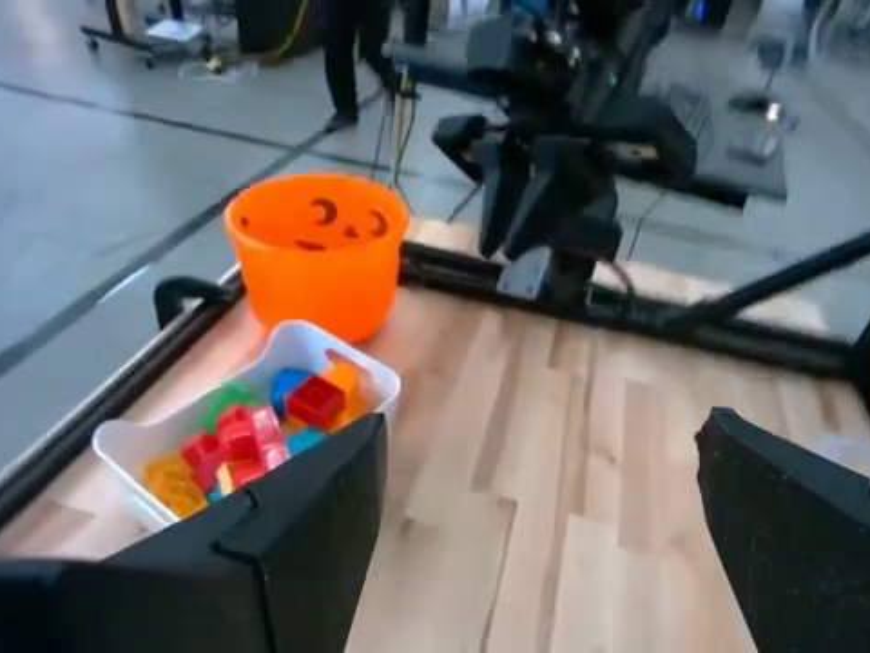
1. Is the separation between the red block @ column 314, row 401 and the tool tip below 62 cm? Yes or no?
yes
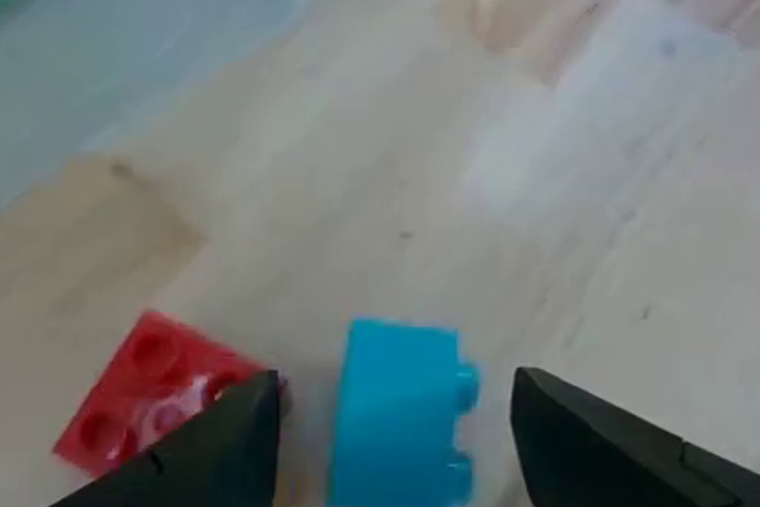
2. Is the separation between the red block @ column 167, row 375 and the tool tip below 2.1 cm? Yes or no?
no
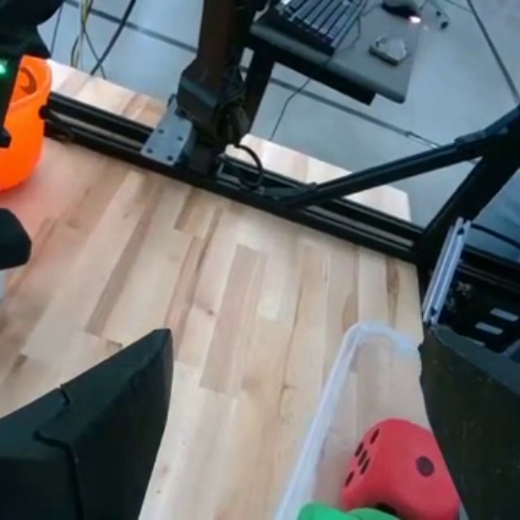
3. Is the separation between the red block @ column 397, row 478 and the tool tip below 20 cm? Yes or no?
no
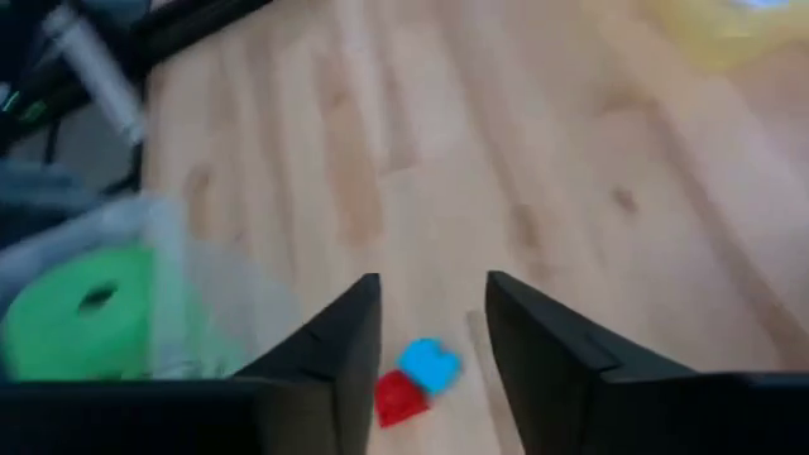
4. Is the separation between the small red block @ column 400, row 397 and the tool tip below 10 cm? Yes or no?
no
